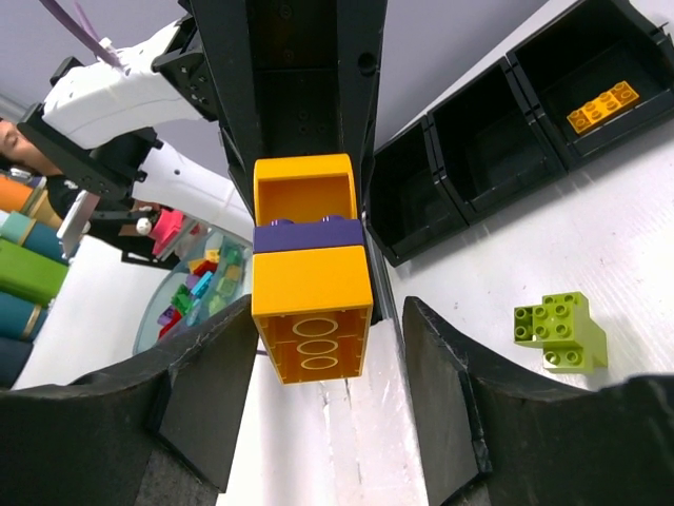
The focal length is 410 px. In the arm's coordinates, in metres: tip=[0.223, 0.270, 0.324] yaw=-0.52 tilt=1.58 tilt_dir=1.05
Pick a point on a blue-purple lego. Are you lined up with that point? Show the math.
Blue-purple lego: pixel (333, 232)
Going straight down, the gripper lands at: (612, 462)
Error right in the picture ≈ 0.027 m (as if seen from straight overhead; perspective puts the point's pixel left of the landing spot)
Error up in the picture ≈ 0.001 m
Picture right, in the arm's axes = (cos(yaw), sin(yaw)) = (cos(-0.52), sin(-0.52)) = (0.868, -0.497)
Picture up, in the arm's axes = (-sin(yaw), cos(yaw)) = (0.497, 0.868)
Move = error right × picture right + error up × picture up = 0.027 × (0.868, -0.497) + 0.001 × (0.497, 0.868) = (0.024, -0.013) m
Target = tip + move = (0.223, 0.270) + (0.024, -0.013) = (0.247, 0.257) m
Length of the move = √(0.024² + (-0.013)²) = 0.027 m
Lined up (within 0.02 m)? 0.027 ≥ 0.02, so no
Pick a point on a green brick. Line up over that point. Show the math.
Green brick: pixel (560, 327)
Going straight down, the gripper lands at: (612, 462)
Error right in the picture ≈ 0.017 m (as if seen from straight overhead; perspective puts the point's pixel left of the landing spot)
Error up in the picture ≈ 0.080 m
Picture right, in the arm's axes = (cos(yaw), sin(yaw)) = (cos(-0.52), sin(-0.52)) = (0.868, -0.497)
Picture up, in the arm's axes = (-sin(yaw), cos(yaw)) = (0.497, 0.868)
Move = error right × picture right + error up × picture up = 0.017 × (0.868, -0.497) + 0.080 × (0.497, 0.868) = (0.055, 0.061) m
Target = tip + move = (0.223, 0.270) + (0.055, 0.061) = (0.278, 0.331) m
Length of the move = √(0.055² + 0.061²) = 0.082 m
Lined up to begin with (within 0.02 m)? 0.082 ≥ 0.02, so no
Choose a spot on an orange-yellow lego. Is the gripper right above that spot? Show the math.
Orange-yellow lego: pixel (614, 100)
Going straight down, the gripper lands at: (612, 462)
Error right in the picture ≈ 0.139 m
Error up in the picture ≈ 0.324 m
Picture right, in the arm's axes = (cos(yaw), sin(yaw)) = (cos(-0.52), sin(-0.52)) = (0.868, -0.497)
Picture up, in the arm's axes = (-sin(yaw), cos(yaw)) = (0.497, 0.868)
Move = error right × picture right + error up × picture up = 0.139 × (0.868, -0.497) + 0.324 × (0.497, 0.868) = (0.282, 0.212) m
Target = tip + move = (0.223, 0.270) + (0.282, 0.212) = (0.505, 0.482) m
Length of the move = √(0.282² + 0.212²) = 0.353 m
Lined up (within 0.02 m)? 0.353 ≥ 0.02, so no
